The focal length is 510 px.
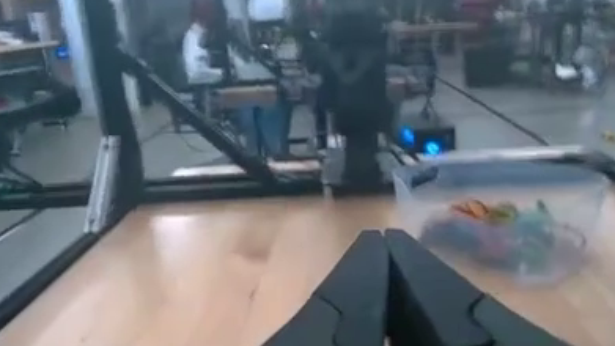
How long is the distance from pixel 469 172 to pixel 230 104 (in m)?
1.530

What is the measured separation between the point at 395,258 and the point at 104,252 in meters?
0.607

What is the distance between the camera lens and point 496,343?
6.0 centimetres

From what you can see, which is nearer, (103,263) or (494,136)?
(103,263)

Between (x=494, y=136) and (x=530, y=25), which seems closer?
(x=494, y=136)

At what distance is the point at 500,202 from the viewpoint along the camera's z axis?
0.636m

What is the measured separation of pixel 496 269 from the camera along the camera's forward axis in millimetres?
499

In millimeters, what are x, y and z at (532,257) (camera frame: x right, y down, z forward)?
(221, 82, 487)

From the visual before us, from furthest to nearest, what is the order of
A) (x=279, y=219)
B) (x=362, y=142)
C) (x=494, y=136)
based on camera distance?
(x=494, y=136)
(x=362, y=142)
(x=279, y=219)

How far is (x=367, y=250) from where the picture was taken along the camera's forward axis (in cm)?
9.3

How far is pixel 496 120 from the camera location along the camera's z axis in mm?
3794

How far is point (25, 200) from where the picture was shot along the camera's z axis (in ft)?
2.667

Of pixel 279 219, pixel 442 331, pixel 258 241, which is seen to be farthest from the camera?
pixel 279 219

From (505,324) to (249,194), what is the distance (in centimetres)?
72.1

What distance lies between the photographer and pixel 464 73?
155.21 inches

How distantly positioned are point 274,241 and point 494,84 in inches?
148.13

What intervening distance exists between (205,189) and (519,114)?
143.69 inches

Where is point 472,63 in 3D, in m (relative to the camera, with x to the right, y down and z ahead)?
(1.296, -0.857, 3.930)

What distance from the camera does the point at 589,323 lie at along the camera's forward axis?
40.6 centimetres

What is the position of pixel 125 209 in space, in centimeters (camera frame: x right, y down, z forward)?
(-26.8, 5.4, 76.4)

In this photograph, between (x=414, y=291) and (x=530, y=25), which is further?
(x=530, y=25)

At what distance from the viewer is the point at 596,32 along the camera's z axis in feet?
12.756

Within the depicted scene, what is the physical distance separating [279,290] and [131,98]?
0.407 meters
